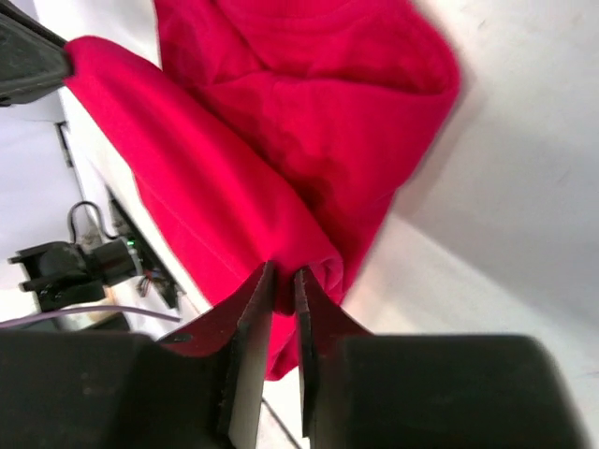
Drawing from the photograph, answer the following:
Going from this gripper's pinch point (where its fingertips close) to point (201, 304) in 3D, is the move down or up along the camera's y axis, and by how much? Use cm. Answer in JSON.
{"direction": "down", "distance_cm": 7.0}

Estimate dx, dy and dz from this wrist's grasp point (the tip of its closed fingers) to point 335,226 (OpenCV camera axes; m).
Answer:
(0.024, -0.018, 0.028)

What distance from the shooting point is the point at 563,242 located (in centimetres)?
11.7

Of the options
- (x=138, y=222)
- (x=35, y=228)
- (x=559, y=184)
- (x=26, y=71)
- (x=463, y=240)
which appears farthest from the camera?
(x=35, y=228)

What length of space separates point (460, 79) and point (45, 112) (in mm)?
749

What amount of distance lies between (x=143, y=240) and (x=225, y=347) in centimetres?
50.2

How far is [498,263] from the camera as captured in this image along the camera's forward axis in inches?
5.35

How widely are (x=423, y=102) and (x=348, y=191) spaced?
0.162 feet

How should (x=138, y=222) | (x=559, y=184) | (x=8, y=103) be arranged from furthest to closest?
1. (x=138, y=222)
2. (x=8, y=103)
3. (x=559, y=184)

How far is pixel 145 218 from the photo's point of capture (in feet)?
1.572

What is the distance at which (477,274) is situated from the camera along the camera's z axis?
0.144 m

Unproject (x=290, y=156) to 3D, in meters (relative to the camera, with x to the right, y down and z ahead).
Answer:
(-0.004, -0.036, 0.180)

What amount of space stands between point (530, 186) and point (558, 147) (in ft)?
0.048

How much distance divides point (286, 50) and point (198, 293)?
317 millimetres

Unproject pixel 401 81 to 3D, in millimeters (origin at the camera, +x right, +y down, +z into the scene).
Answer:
(37, -54, 132)

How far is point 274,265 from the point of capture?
0.143 meters

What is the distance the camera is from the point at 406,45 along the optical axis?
0.127 m

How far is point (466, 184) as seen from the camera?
0.134m

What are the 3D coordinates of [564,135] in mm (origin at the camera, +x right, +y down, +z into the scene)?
(77, -28, 106)

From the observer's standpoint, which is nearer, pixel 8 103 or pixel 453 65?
pixel 453 65

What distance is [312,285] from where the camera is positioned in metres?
0.114

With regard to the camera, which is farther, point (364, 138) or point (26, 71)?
point (26, 71)

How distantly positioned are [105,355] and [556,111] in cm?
12.6

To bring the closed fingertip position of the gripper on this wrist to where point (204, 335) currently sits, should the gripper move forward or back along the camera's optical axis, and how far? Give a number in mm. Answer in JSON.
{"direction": "back", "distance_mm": 74}

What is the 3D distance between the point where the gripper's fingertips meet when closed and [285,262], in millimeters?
4

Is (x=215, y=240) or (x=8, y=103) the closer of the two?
(x=215, y=240)

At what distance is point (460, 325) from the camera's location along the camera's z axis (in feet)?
0.524
